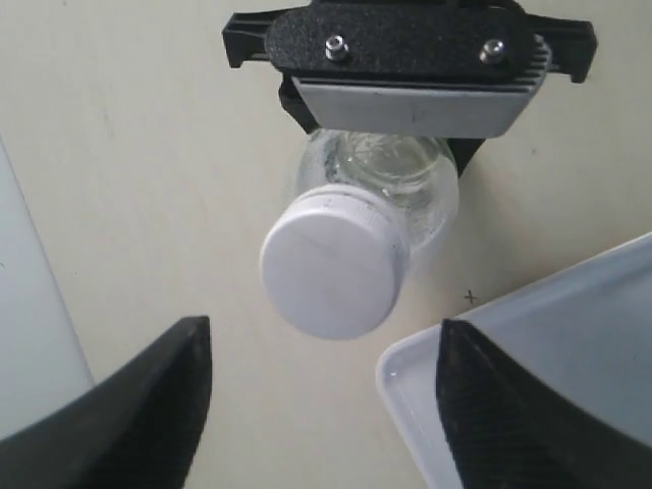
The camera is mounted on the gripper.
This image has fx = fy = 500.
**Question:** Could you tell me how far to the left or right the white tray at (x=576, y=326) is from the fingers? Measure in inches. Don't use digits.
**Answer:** Six inches to the right.

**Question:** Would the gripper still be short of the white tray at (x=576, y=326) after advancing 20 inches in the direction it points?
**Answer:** No.

